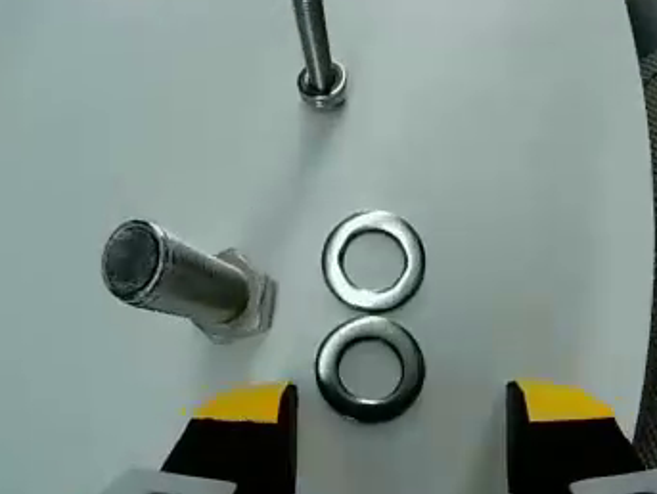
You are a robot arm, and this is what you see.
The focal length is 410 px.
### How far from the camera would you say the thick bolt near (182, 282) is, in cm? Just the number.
9.2

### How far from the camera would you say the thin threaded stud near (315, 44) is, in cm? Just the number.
12.6

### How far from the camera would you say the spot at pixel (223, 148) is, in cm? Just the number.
16.3

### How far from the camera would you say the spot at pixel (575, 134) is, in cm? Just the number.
14.7

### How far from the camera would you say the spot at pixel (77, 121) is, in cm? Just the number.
17.9

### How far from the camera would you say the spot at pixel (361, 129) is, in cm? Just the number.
15.8

